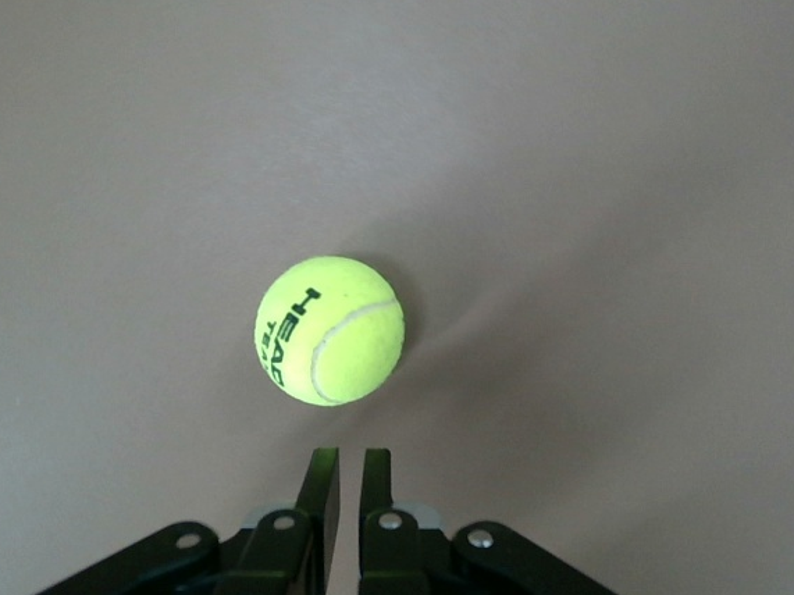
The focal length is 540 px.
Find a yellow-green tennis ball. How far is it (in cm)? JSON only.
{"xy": [331, 317], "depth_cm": 21.4}
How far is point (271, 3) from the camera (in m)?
0.255
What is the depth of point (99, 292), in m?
0.273
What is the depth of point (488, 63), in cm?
25.6
